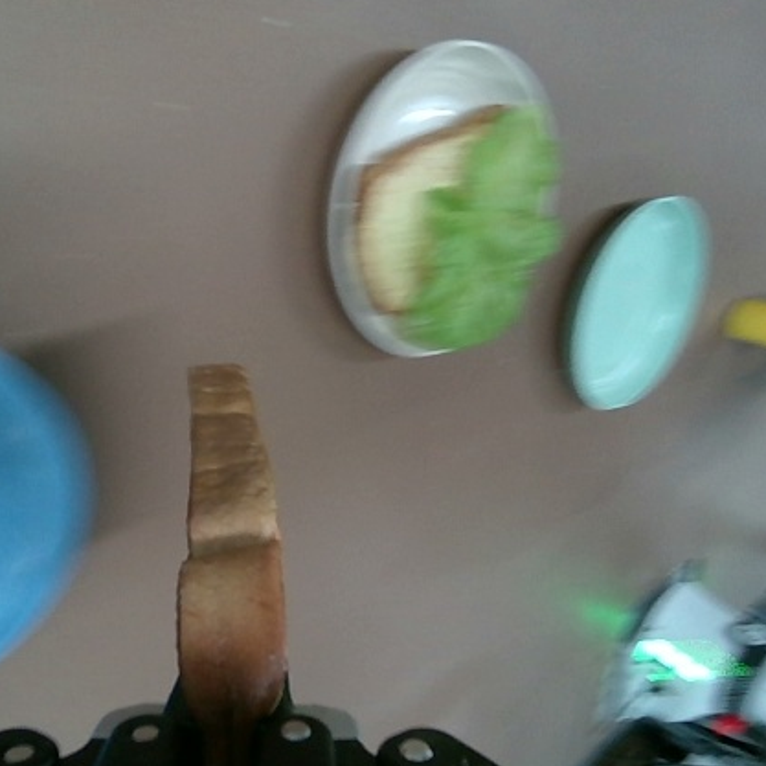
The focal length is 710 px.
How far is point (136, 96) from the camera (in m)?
0.346
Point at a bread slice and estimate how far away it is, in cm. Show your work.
Location: (232, 651)
Endpoints: (179, 598), (283, 598)
Span in the image = 283 - 179 = 104 px
Physical span ≈ 1.8 cm
Distance from the camera = focal length × physical span / span in the image = 710 × 1.8 / 104 = 12.3 cm
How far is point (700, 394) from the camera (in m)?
0.878
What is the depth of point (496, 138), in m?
0.462
